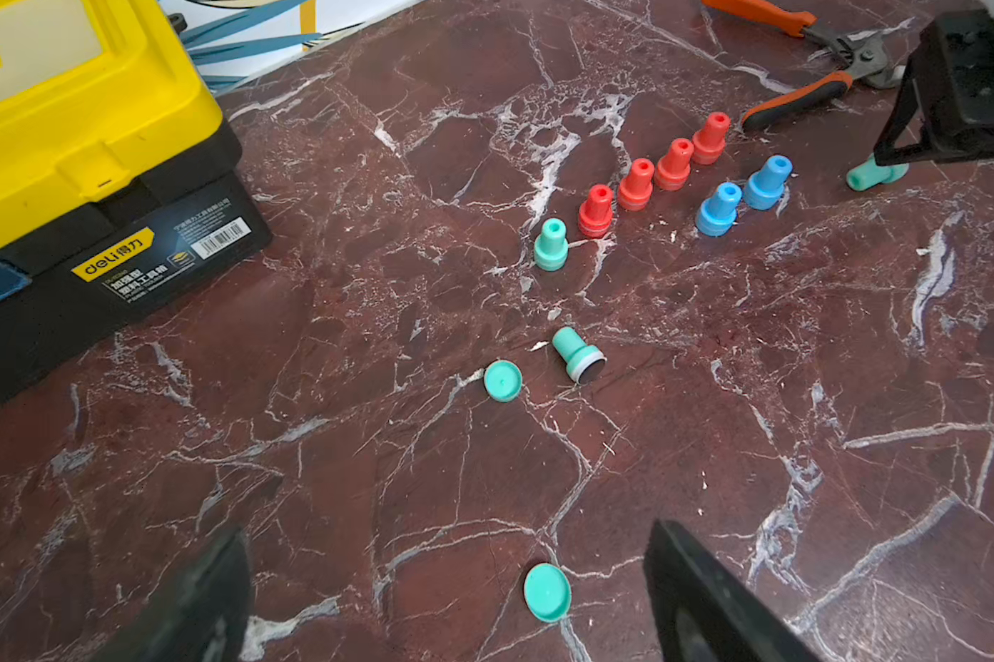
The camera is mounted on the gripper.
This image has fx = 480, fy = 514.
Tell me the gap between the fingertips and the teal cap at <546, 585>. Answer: 0.232 m
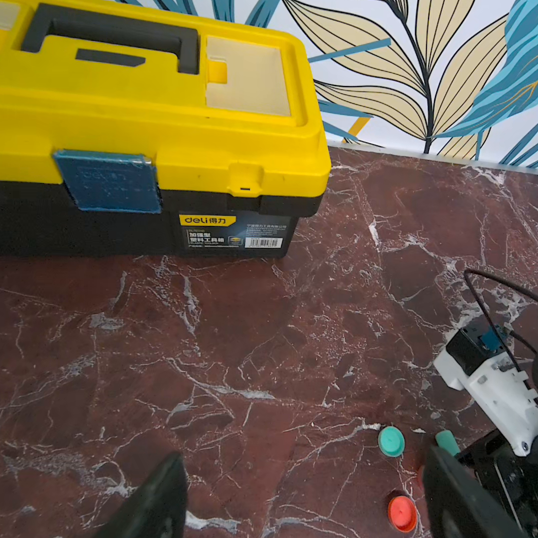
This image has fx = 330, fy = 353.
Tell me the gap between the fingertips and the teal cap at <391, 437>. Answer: 0.290 m
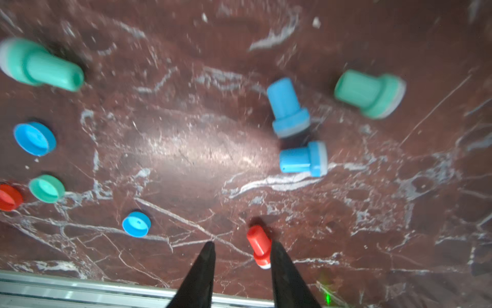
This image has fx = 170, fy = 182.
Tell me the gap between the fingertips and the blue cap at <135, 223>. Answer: 0.147 m
